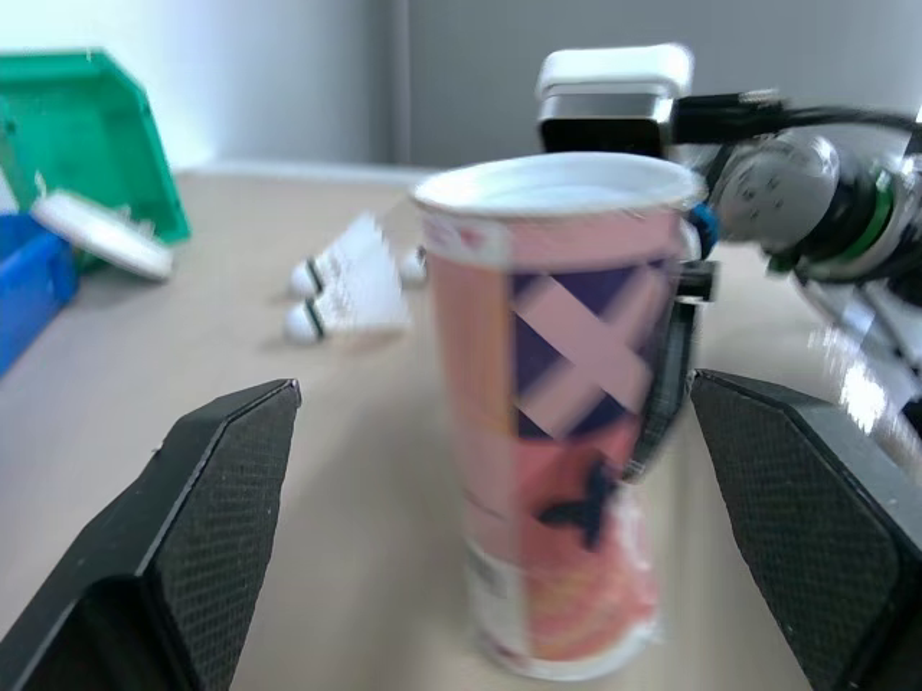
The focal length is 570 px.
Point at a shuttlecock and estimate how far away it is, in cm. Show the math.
Location: (363, 301)
Endpoints: (293, 307), (401, 289)
Apparent size = √((401 − 293)² + (307 − 289)²) = 109 px
Actual size ≈ 7.6 cm
Depth = focal length × actual size / apparent size = 570 × 7.6 / 109 = 39.7 cm
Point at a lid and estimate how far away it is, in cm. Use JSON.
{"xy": [94, 229], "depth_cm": 41.1}
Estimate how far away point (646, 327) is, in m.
0.141
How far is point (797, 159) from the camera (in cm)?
27.1
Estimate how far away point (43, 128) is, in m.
0.467
